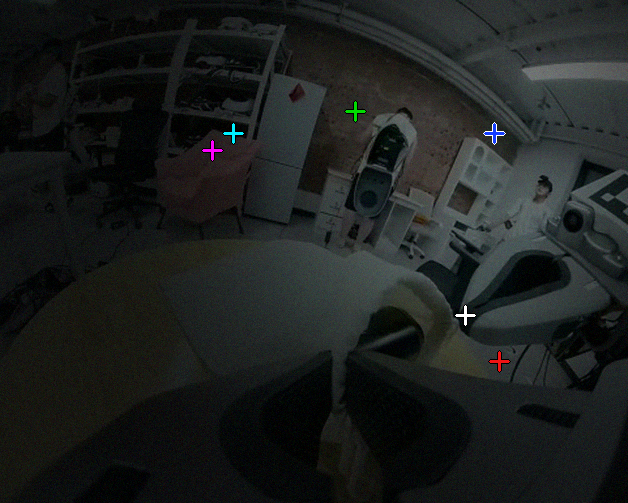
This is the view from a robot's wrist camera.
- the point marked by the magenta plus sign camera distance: 1.76 m
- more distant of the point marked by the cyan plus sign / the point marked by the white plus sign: the point marked by the cyan plus sign
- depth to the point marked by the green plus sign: 2.36 m
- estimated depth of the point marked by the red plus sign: 1.28 m
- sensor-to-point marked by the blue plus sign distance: 2.37 m
